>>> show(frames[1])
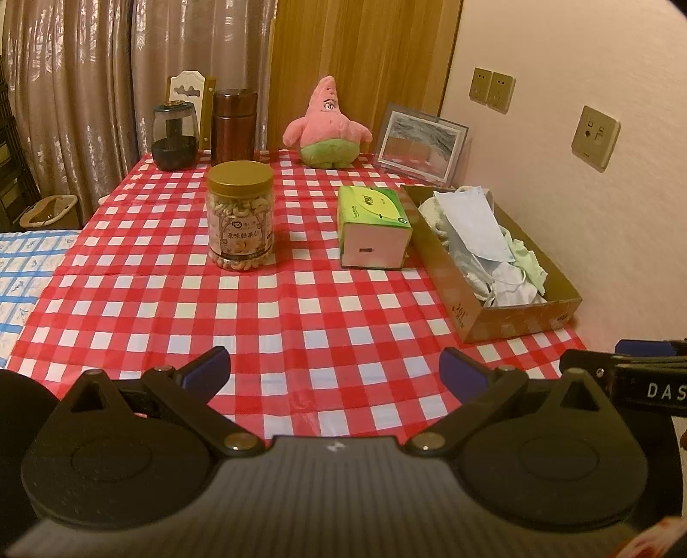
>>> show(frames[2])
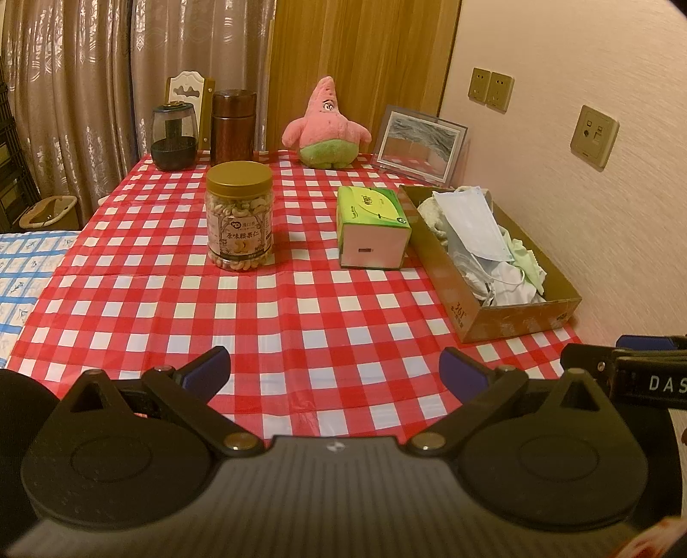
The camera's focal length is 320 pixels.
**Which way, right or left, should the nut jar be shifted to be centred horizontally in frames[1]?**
right

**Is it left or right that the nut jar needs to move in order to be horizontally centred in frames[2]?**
right

